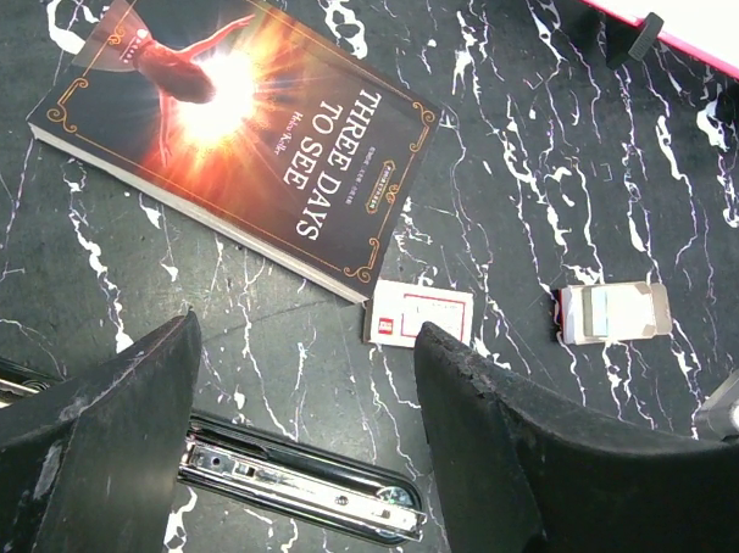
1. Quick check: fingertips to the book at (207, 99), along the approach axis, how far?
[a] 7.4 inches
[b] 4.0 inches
a
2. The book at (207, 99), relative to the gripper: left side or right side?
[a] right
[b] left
b
